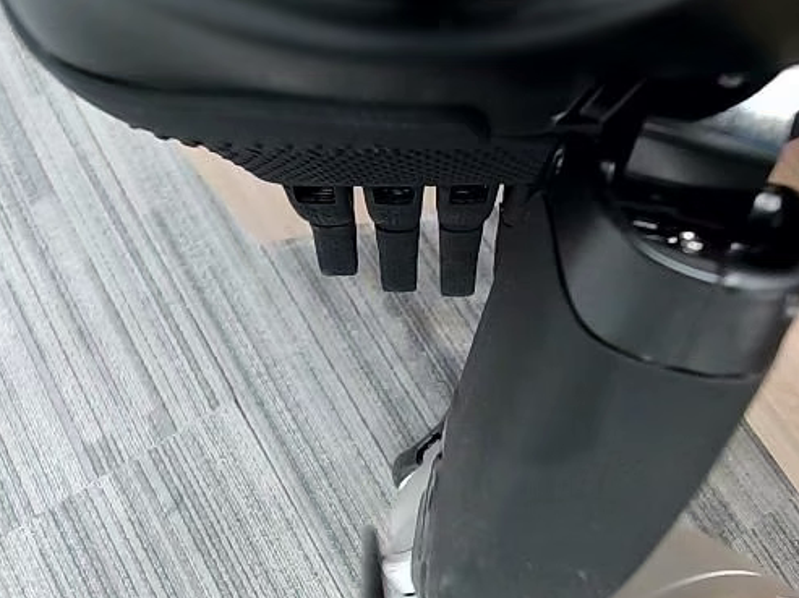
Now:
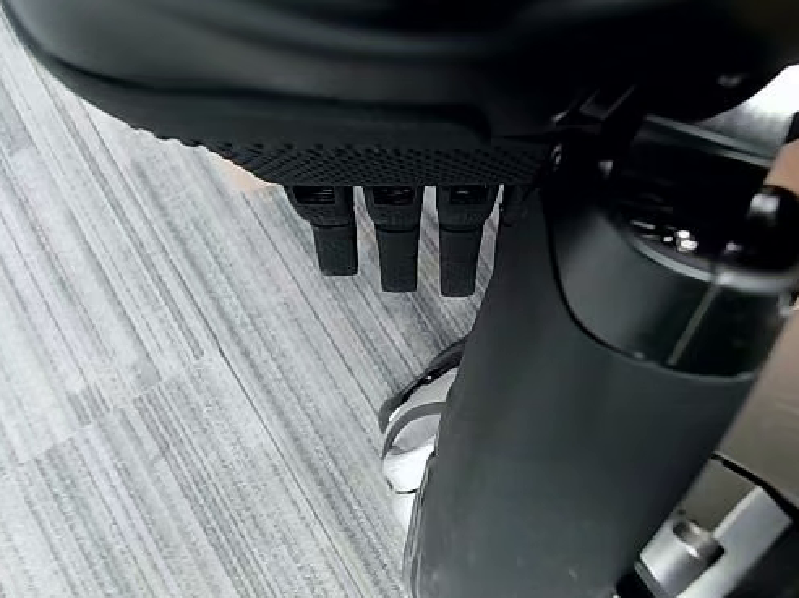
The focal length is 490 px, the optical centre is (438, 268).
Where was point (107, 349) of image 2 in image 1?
[124, 399]
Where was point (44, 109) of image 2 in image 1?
[65, 158]
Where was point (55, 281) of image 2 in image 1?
[74, 329]
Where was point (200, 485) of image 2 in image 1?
[213, 539]
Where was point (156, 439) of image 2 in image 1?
[170, 492]
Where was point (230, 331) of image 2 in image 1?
[246, 381]
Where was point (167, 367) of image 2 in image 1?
[183, 417]
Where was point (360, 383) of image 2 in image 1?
[374, 435]
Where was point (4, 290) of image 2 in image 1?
[22, 339]
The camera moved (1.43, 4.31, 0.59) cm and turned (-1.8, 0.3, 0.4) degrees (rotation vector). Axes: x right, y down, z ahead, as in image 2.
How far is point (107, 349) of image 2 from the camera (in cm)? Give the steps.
In image 1: (124, 399)
Lens distortion: small
With the camera's turn undone = (124, 399) rotated by (1.8, -0.3, -0.4) degrees = (124, 385)
Shift in y = 385 − 349 = 36 px
Pixels from centre = 385 − 268 = 117 px
Depth = (focal length × move down − pixels from centre × move ahead) ÷ shift = (490 × 4.31 − 117 × 0.59) ÷ 36 = (2111.9 − 69.03) ÷ 36 = 2042.87 ÷ 36 = 56.7 cm
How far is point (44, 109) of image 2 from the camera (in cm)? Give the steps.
In image 1: (65, 158)
Lens distortion: small
With the camera's turn undone = (65, 158) rotated by (1.8, -0.3, -0.4) degrees = (57, 144)
Shift in y = 144 − 109 = 35 px
Pixels from centre = 144 − 268 = -124 px
Depth = (focal length × move down − pixels from centre × move ahead) ÷ shift = (490 × 4.31 − (-124) × 0.59) ÷ 35 = (2111.9 − (-73.16)) ÷ 35 = 2185.06 ÷ 35 = 62.4 cm
